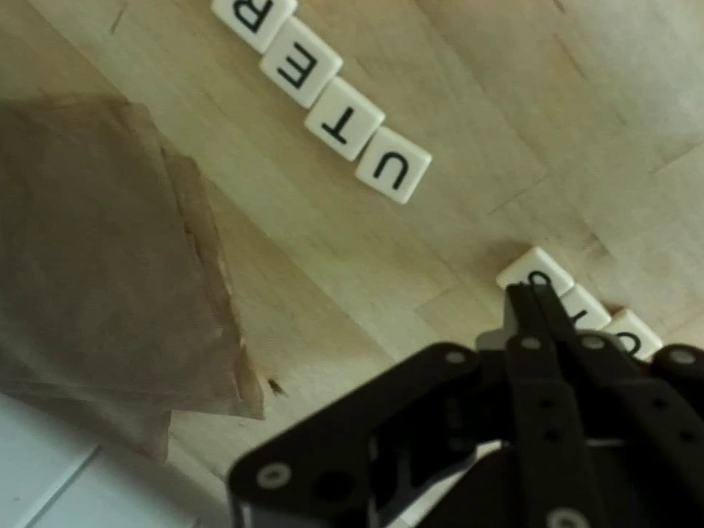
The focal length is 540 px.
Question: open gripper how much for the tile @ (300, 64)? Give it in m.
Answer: 0.019 metres

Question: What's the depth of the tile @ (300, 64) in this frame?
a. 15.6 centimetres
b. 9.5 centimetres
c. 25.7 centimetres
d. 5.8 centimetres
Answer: a.

